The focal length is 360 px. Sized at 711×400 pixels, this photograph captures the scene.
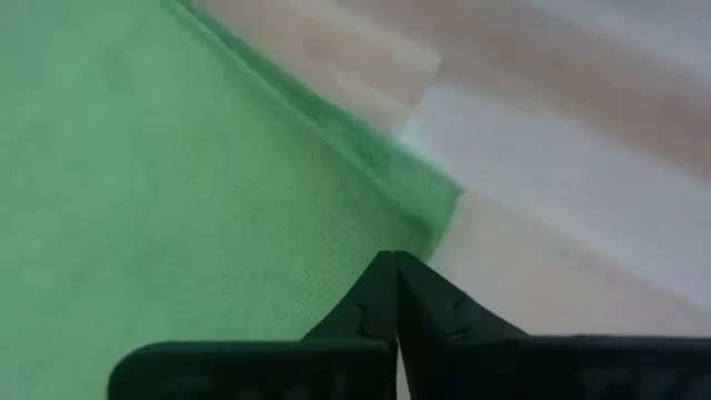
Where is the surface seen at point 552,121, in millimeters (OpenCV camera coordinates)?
(76, -31, 141)

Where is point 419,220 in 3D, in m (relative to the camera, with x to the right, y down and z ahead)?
(0.023, 0.007, 0.135)

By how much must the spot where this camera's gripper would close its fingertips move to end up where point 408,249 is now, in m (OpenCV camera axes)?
(0.008, -0.001, 0.023)

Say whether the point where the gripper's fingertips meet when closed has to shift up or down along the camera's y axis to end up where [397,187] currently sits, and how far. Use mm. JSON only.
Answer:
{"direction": "up", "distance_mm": 24}

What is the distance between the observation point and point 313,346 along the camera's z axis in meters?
0.036

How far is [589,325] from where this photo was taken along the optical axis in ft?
0.411

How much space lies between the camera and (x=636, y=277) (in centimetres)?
12.8

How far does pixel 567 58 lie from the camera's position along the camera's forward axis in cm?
14.6

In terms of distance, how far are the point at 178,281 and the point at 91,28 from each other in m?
0.122

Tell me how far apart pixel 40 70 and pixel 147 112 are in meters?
0.055

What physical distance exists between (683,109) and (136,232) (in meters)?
0.217

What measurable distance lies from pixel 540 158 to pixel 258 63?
12.0cm

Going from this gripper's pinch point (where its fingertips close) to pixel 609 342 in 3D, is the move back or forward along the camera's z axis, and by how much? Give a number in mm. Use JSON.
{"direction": "back", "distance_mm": 73}

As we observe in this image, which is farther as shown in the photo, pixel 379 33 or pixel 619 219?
pixel 379 33

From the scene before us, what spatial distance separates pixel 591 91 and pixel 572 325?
0.295ft

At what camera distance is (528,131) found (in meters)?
0.140

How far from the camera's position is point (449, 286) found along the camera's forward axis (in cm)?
8.0

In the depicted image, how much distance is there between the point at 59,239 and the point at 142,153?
46mm

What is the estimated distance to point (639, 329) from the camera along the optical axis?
12.4 centimetres

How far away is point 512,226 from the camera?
0.134 metres

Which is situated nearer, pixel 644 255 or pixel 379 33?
pixel 644 255

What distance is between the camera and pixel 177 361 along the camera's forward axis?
0.035 metres

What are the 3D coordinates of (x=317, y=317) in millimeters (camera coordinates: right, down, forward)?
(-14, 41, 128)

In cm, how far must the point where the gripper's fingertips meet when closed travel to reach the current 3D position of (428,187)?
4.1
